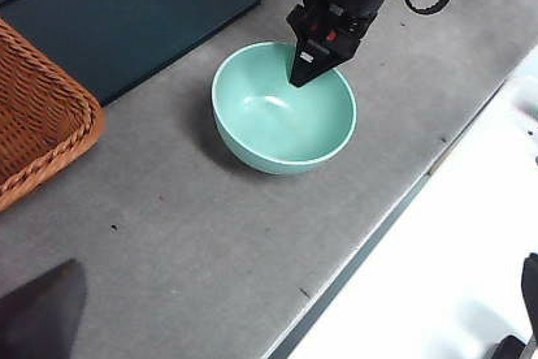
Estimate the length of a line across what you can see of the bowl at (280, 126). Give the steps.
True size ≈ 12.4 cm
Edge pixels: (216, 75), (344, 145)
Size in pixels = √((344 - 216)² + (145 - 75)²) = 146 px
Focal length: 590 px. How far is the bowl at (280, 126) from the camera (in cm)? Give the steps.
Distance = focal length × true size / size in pixels = 590 × 12.4 / 146 = 50.1 cm
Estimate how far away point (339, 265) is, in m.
0.49
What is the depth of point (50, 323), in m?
0.11
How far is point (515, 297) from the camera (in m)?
0.50
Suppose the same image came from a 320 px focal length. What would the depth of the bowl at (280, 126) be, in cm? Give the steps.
Distance = focal length × true size / size in pixels = 320 × 12.4 / 146 = 27.2 cm
